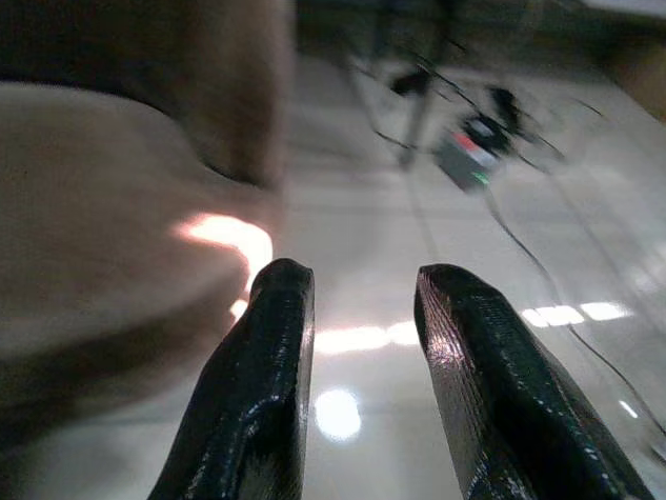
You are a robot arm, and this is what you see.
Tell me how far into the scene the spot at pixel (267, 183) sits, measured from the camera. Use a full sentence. The spot at pixel (267, 183) lies at roughly 64.2 centimeters from the camera.
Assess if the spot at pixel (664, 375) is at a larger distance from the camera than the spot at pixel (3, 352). yes
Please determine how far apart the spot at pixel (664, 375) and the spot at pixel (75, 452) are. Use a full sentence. The direct distance between the spot at pixel (664, 375) and the spot at pixel (75, 452) works out to 122.0 centimeters.
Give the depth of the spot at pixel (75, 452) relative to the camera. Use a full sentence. Relative to the camera, the spot at pixel (75, 452) sits at a depth of 80.3 centimeters.
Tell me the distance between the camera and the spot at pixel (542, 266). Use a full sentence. The spot at pixel (542, 266) has a depth from the camera of 110.4 centimeters.
